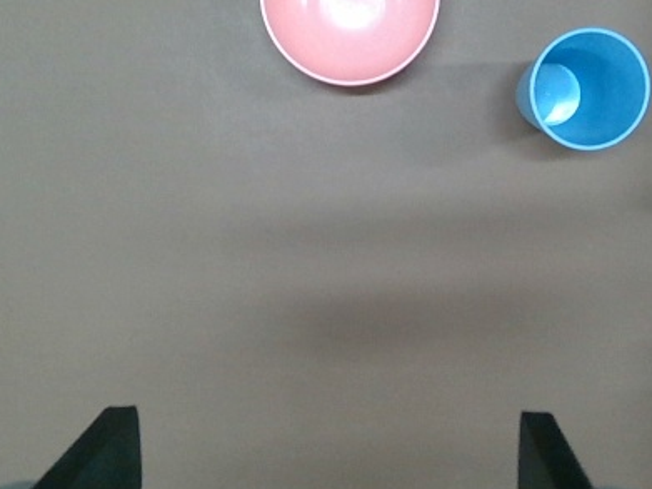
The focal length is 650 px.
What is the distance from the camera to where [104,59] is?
1.781 ft

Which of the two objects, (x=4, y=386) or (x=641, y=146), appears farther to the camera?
(x=4, y=386)

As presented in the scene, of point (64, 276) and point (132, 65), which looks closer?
point (132, 65)

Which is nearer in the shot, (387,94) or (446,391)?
(387,94)

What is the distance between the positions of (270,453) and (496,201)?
11.82 inches

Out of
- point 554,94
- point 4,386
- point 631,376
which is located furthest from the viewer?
point 4,386

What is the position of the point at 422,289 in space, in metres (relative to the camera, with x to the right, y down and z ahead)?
(0.085, 0.039, 0.561)

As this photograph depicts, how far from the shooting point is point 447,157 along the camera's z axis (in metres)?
0.538

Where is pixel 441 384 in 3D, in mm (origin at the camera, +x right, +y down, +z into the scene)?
(102, 123, 576)

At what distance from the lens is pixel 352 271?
22.14 inches

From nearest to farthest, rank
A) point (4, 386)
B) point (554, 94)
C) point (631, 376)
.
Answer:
1. point (554, 94)
2. point (631, 376)
3. point (4, 386)

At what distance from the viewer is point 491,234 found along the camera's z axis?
0.548 metres

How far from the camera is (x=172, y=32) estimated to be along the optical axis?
0.535m

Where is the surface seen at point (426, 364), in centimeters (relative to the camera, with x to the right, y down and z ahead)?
(8.9, 10.5, 57.3)

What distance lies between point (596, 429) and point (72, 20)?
575mm

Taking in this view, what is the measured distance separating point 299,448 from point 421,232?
22.2 centimetres

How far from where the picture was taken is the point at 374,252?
558 mm

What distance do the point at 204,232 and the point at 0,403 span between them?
0.242 metres

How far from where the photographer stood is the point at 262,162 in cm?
55.0

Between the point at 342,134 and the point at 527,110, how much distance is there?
15.6 cm

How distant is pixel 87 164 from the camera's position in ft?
1.839

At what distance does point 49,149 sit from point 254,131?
0.175 metres

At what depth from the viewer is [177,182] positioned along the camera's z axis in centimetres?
55.8
